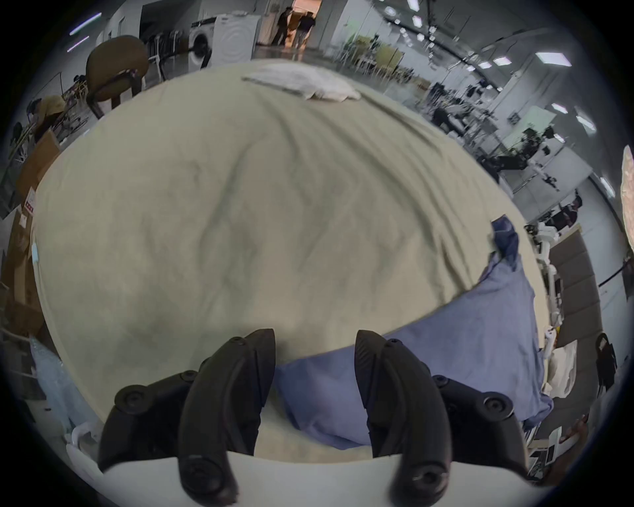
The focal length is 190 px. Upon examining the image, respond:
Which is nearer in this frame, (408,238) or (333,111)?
(408,238)

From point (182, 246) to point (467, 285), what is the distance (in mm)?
328

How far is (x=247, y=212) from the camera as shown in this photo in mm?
158

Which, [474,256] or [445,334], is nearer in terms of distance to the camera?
[445,334]

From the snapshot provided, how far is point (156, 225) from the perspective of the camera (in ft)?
0.419

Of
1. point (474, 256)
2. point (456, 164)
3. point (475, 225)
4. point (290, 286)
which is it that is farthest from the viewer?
point (456, 164)

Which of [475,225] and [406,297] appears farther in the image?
[475,225]

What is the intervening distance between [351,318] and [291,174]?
15.8 centimetres

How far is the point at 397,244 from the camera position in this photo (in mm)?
191

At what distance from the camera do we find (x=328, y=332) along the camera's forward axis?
0.437 ft

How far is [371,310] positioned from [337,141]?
23.9cm

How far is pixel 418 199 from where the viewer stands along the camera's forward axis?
24.1 centimetres

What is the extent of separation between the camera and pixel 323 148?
231 millimetres

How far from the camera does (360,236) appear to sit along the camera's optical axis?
180mm

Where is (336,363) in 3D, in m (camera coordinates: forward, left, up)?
(0.124, -0.014, -0.082)

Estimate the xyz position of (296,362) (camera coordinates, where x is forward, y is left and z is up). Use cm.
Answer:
(11.8, 1.5, -7.7)

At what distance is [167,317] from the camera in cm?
10.4

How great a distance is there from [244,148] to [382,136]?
266mm

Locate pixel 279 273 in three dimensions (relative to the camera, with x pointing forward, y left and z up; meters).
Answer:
(0.143, 0.030, -0.015)

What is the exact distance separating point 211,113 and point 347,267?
318mm

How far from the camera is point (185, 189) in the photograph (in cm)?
15.0

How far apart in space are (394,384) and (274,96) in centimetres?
44.9

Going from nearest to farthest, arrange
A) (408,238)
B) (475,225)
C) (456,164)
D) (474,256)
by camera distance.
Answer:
(408,238)
(474,256)
(475,225)
(456,164)
